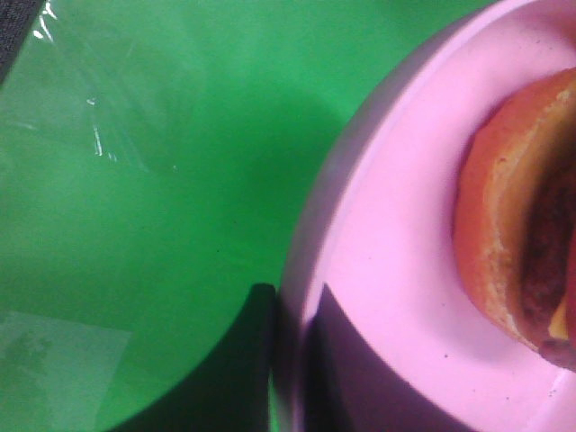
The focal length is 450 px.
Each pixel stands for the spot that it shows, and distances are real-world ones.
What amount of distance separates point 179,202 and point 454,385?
160 millimetres

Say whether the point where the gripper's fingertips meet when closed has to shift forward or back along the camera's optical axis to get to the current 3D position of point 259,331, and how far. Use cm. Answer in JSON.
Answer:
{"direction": "back", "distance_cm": 3.2}

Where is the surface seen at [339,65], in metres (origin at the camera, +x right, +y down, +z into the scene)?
(0.033, -0.086, 0.291)

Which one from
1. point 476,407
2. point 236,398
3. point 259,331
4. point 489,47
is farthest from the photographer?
point 476,407

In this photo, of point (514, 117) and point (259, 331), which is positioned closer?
point (259, 331)

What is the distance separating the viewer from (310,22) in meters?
0.269

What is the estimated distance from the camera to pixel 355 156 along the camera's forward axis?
0.094 m

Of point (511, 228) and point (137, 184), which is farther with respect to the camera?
point (137, 184)

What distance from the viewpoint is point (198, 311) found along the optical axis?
0.274 meters

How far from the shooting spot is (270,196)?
28.5cm

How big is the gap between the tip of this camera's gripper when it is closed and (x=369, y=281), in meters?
0.027

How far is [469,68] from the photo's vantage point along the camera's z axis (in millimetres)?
129

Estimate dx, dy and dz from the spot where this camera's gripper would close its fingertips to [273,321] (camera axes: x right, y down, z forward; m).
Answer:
(-0.003, -0.004, -0.023)

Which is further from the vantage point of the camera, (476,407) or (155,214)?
(155,214)

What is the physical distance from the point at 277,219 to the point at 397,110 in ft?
0.670

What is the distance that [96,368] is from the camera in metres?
0.243

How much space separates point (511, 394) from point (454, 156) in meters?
0.092

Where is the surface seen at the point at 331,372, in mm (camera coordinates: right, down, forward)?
(7, 29, 77)

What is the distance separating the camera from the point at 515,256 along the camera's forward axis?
0.447ft

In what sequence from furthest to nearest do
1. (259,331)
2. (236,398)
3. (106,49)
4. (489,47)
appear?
(106,49), (489,47), (259,331), (236,398)

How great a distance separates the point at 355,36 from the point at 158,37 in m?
0.132

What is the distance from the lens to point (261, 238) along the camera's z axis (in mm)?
290

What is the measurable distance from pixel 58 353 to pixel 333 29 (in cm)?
23.8

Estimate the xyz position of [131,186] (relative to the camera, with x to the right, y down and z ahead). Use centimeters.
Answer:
(-7.9, -0.6, 22.8)

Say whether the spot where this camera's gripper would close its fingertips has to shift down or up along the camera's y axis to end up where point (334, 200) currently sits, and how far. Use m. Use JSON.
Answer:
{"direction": "up", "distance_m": 0.031}

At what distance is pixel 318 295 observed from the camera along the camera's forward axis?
95mm
